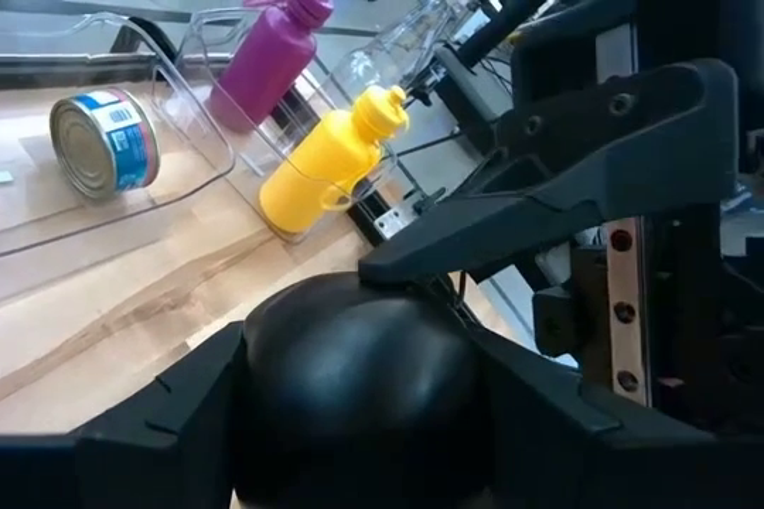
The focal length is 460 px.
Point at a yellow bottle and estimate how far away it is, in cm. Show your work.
Pixel: (306, 190)
Edge pixels: (277, 226), (400, 88)
Size in the image = √((400 − 277)² + (226 − 88)²) = 185 px
Actual size ≈ 19.6 cm
Distance from the camera = focal length × actual size / size in the image = 460 × 19.6 / 185 = 48.7 cm
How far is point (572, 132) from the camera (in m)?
0.119
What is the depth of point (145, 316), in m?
0.371
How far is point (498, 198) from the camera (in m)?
0.100
